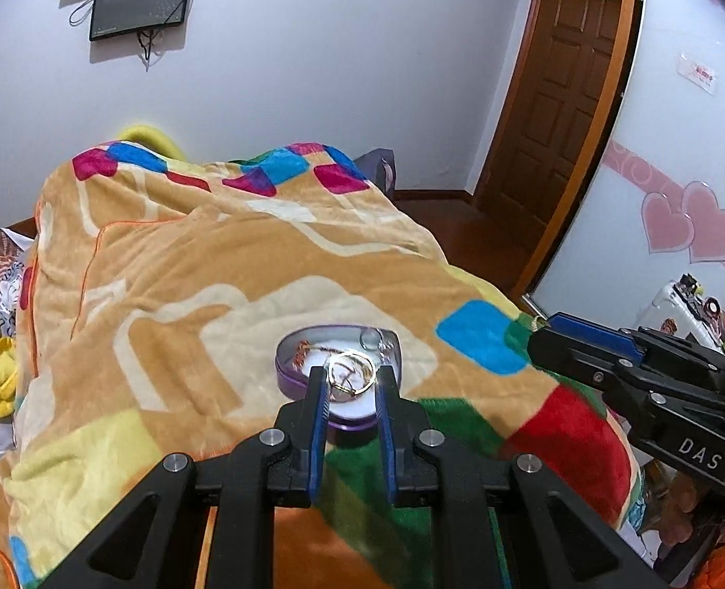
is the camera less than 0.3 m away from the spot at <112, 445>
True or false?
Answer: true
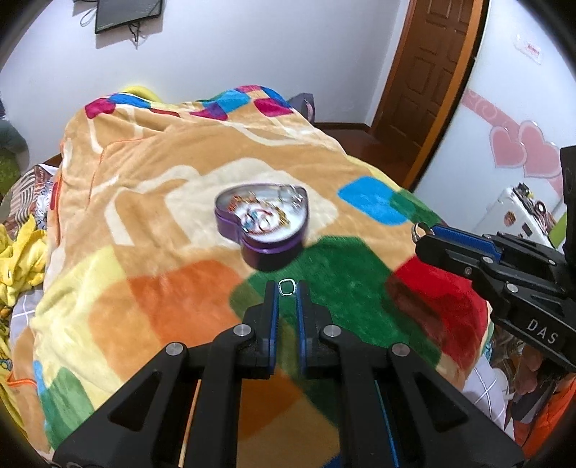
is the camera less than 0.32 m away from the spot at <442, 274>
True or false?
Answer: true
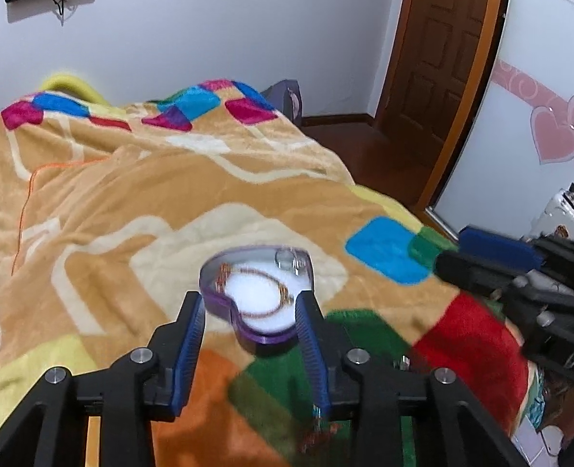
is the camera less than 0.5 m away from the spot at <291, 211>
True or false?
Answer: true
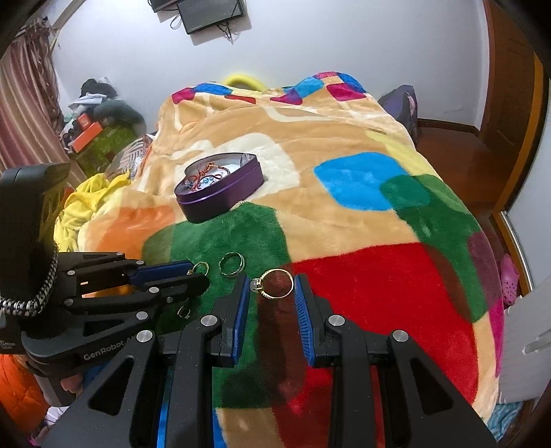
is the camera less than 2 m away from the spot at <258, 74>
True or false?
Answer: true
